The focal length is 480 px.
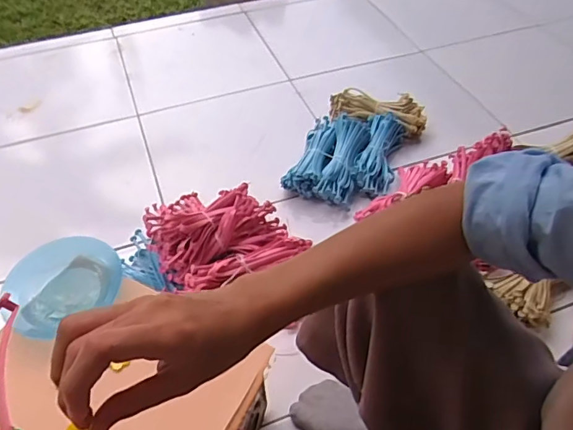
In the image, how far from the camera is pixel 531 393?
38.5 centimetres

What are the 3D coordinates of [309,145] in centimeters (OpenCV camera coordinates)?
(4.6, -14.0, 98.0)

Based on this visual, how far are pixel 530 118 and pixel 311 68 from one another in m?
0.88

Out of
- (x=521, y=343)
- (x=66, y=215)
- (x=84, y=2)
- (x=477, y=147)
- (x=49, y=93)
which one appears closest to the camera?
(x=521, y=343)

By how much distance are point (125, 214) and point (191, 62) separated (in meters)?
1.15

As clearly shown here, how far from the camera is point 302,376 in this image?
0.71 m

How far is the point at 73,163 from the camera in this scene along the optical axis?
6.721 feet

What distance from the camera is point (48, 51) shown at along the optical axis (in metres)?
1.29

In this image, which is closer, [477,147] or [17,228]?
[477,147]

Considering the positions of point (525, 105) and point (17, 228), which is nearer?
point (525, 105)

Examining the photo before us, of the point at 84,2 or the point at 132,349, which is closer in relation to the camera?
the point at 132,349

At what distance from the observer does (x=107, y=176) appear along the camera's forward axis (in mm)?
2170

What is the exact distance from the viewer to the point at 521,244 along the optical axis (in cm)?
31.7

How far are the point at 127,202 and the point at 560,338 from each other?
1931 mm

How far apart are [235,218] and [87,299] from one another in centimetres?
31.5

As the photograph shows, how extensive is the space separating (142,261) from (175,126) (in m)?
0.49

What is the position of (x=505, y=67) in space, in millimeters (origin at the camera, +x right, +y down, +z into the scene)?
(554, -372, 1218)

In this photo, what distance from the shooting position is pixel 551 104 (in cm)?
125.1

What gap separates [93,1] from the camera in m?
1.95

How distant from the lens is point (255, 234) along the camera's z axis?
32.35 inches

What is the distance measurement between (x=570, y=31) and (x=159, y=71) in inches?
42.30

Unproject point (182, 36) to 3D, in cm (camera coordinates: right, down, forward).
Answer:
(-28.8, -49.6, 133.6)

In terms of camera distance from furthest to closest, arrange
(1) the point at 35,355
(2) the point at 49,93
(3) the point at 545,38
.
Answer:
(2) the point at 49,93
(3) the point at 545,38
(1) the point at 35,355
